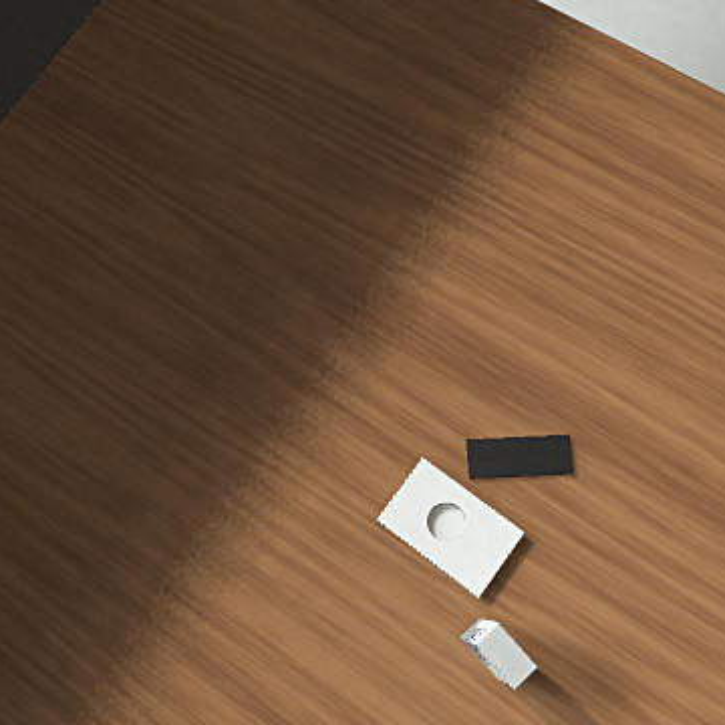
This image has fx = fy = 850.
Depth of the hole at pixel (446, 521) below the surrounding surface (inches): 0.3
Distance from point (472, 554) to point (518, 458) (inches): 2.7
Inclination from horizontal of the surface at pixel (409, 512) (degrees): 0
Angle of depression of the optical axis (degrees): 75
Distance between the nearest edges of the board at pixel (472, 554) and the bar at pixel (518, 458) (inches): 0.3
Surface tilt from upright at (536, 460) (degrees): 90
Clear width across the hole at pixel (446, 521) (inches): 1.0
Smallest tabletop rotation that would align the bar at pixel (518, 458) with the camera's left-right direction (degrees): 3
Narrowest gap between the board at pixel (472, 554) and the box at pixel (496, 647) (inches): 0.5
